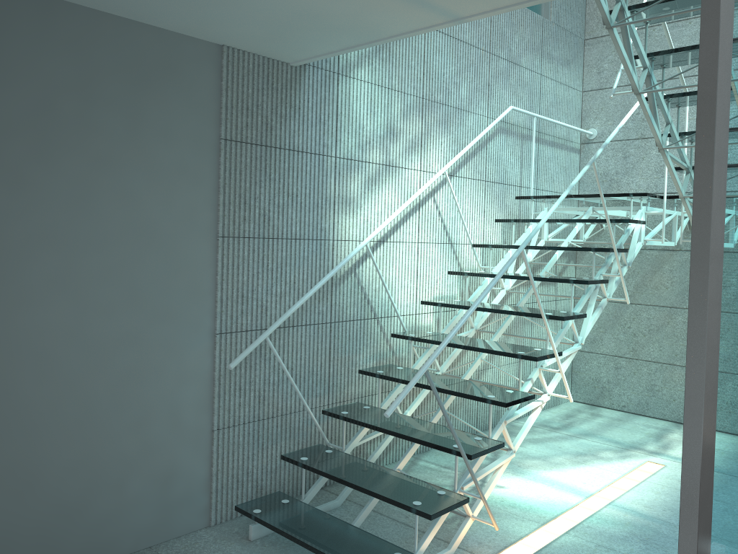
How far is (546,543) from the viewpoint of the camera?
2616mm

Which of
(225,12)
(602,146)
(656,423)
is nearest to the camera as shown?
(225,12)

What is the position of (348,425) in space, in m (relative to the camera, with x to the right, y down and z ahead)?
(-0.10, 0.87, 3.24)

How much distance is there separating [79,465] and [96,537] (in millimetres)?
285

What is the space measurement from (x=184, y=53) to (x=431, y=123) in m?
1.56

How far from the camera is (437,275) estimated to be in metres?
3.73

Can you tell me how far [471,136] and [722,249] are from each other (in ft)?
9.71

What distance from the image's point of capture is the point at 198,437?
262 centimetres

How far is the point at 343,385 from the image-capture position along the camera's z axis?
3.21 metres

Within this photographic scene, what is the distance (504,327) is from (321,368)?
961 millimetres

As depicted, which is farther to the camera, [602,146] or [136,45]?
[602,146]

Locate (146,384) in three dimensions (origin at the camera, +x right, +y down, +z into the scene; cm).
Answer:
(-85, 50, 245)

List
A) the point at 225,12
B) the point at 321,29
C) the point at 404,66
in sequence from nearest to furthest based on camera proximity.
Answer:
the point at 225,12 → the point at 321,29 → the point at 404,66

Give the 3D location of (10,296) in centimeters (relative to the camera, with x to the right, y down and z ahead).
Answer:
(-117, 14, 209)

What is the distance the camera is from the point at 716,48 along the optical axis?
972mm

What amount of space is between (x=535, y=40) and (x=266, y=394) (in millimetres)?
3101

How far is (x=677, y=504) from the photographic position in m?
3.06

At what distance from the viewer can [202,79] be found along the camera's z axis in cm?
258

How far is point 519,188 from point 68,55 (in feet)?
9.85

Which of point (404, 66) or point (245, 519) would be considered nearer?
point (245, 519)

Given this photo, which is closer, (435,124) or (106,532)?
(106,532)

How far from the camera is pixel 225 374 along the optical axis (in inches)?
106

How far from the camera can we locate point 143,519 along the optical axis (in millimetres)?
2463
